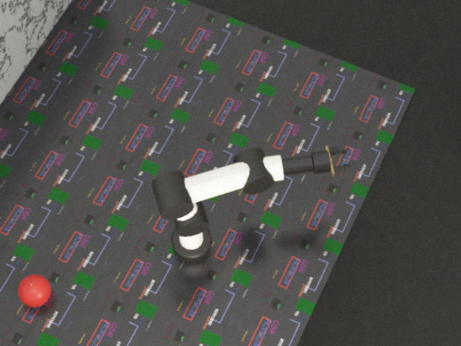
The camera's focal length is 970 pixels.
Which sits closer to the camera, the surface at (354,168) or the surface at (160,210), in this frame?
surface at (160,210)
How far away does the surface at (263,127) sit from the point where this was shot, in feet? Just the number.
8.9
Tell me the depth offset from the surface at (158,186) to the surface at (395,300). Answer in feet. Just the number.
2.8
Depth to the surface at (19,287), please. Answer in feet. Just the number.
8.0
Estimate the distance that separates the surface at (106,142) and the surface at (354,168). Answer in feet. Just the number.
2.3
the depth at the surface at (106,142), in feet? Just the number.
8.9
